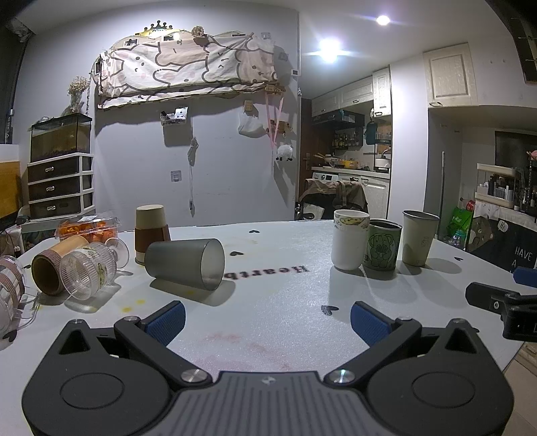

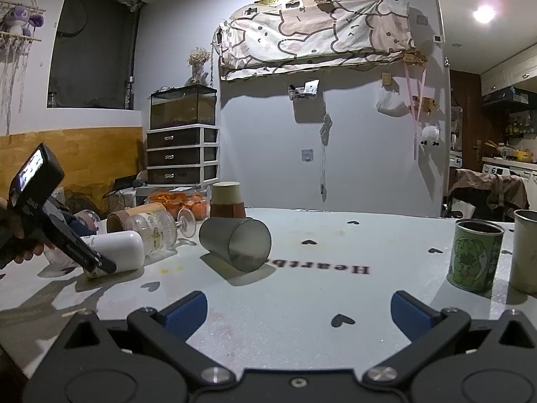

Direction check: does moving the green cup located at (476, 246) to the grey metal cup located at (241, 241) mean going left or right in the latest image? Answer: left
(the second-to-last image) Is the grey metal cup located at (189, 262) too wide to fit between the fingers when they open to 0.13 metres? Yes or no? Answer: no
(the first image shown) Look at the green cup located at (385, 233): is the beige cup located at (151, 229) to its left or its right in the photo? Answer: left
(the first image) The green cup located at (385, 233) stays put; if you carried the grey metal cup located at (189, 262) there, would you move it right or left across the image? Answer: right
